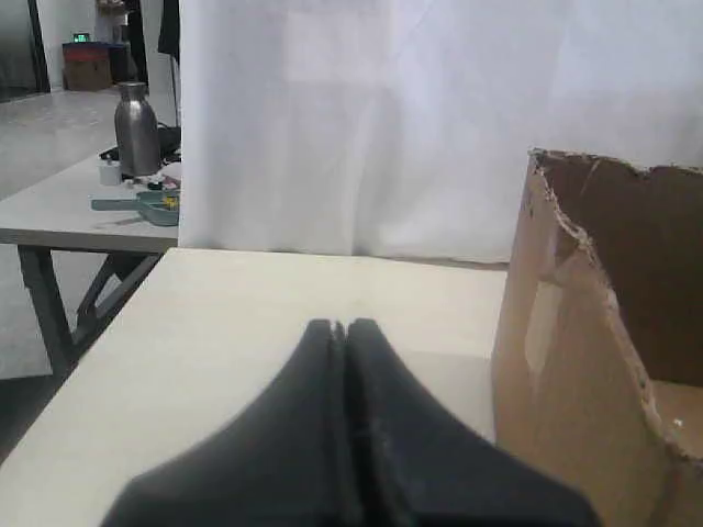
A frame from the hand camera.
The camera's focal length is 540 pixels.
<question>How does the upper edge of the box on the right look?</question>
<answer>The upper edge of the box looks rough and ragged, as though it was torn or unevenly cut.</answer>
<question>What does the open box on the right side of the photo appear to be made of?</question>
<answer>The open box appears to be made of cardboard.</answer>
<question>Tell me how far into the scene the metal bottle at [136, 130] sits, measured from the camera.</question>
<answer>1095 mm</answer>
<question>What is the true 3D distance from point [409, 404] to point [271, 217]?</question>
<answer>659 mm</answer>
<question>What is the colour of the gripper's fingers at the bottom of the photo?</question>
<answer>The gripper's fingers are black or very dark grey.</answer>
<question>Depth to point [466, 222], please.</question>
<answer>717 mm</answer>
<question>Please estimate how far the metal bottle at [136, 130] lies from point [521, 168].</question>
<answer>774 mm</answer>
